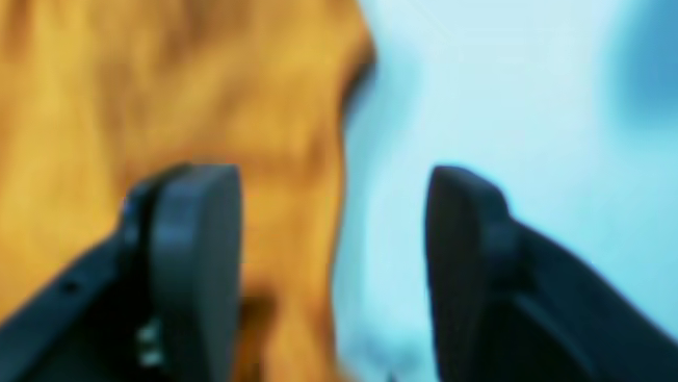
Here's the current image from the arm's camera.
Question: the depth at point [188, 199] (meters)?
Answer: approximately 0.086 meters

Question: the depth at point [255, 350] (meters)?
Answer: approximately 0.209 meters

Question: the depth at point [581, 7] (meters)?
Answer: approximately 0.203 meters

Question: the depth at point [99, 359] (meters)?
Answer: approximately 0.076 meters

Question: the depth at point [270, 191] (meters)?
Answer: approximately 0.221 meters

Question: the depth at point [410, 67] (meters)?
Answer: approximately 0.216 meters

Question: Compute the depth of point [449, 2] in camera coordinates. [meters]
Answer: approximately 0.215 meters

